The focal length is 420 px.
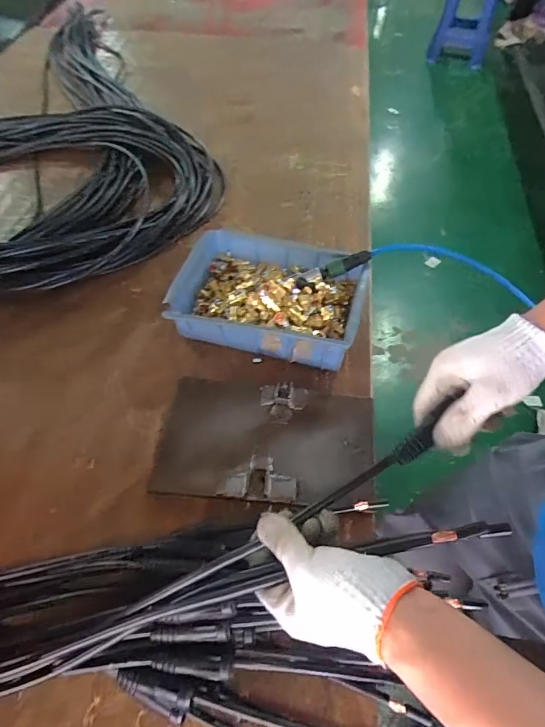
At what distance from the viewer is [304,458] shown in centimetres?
58.3

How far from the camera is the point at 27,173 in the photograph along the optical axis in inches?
39.86

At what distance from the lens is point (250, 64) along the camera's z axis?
146.9 cm

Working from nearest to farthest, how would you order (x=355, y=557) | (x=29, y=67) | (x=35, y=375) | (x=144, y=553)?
(x=355, y=557)
(x=144, y=553)
(x=35, y=375)
(x=29, y=67)

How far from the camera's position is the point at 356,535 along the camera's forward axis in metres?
0.53

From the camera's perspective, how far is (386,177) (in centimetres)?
240.5

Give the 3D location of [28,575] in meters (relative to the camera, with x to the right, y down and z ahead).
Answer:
(-0.283, 0.246, 0.492)

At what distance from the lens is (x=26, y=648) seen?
0.44 m

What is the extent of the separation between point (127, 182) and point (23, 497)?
28.38 inches

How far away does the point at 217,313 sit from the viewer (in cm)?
70.5

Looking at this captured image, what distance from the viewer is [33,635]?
447mm

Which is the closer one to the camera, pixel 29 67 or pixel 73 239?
pixel 73 239

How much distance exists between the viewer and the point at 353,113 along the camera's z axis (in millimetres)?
1201

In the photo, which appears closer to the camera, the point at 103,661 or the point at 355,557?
the point at 355,557

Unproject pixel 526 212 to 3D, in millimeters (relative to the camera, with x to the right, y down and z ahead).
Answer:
(1292, -770, 2158)

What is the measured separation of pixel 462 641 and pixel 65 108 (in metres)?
1.58

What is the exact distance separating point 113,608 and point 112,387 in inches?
12.72

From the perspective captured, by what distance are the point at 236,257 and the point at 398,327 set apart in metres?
1.10

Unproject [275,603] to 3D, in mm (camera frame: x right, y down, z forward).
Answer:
(3, 201, 356)

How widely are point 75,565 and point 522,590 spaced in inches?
19.10

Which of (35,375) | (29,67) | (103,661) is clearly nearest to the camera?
(103,661)

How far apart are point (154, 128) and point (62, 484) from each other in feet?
2.88
